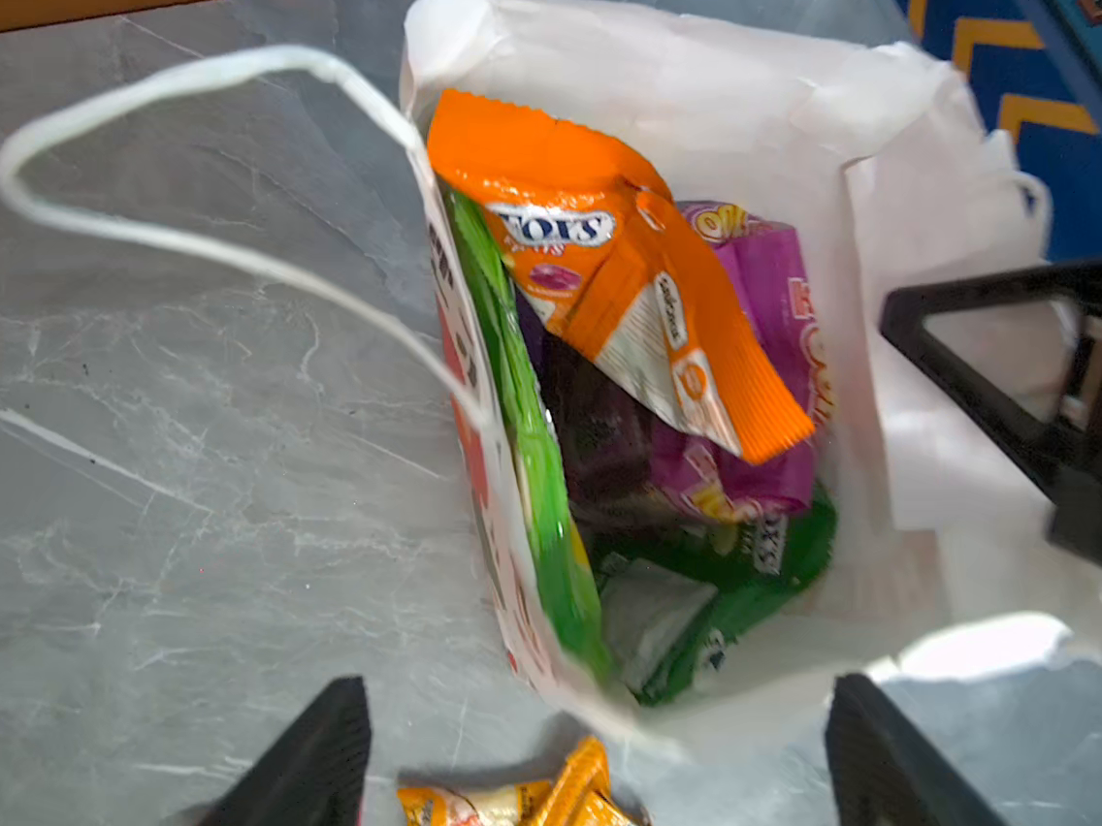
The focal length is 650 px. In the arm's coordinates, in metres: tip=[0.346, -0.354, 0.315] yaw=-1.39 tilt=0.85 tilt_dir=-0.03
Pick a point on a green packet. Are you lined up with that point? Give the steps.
Green packet: pixel (693, 586)
Where the gripper would land if it went straight down: (474, 636)
Error right in the image ~ 0.085 m
Error up in the image ~ 0.022 m
Image right, in the arm's axes = (cos(yaw), sin(yaw)) = (cos(-1.39), sin(-1.39)) = (0.180, -0.984)
Image up, in the arm's axes = (-sin(yaw), cos(yaw)) = (0.984, 0.180)
Move = error right * image right + error up * image up = 0.085 * (0.180, -0.984) + 0.022 * (0.984, 0.180) = (0.037, -0.080) m
Goal = tip + move = (0.346, -0.354) + (0.037, -0.080) = (0.383, -0.434) m
Length of the move = sqrt(0.037**2 + (-0.080)**2) = 0.088 m
Lined up (within 0.02 m)? 0.088 >= 0.02, so no
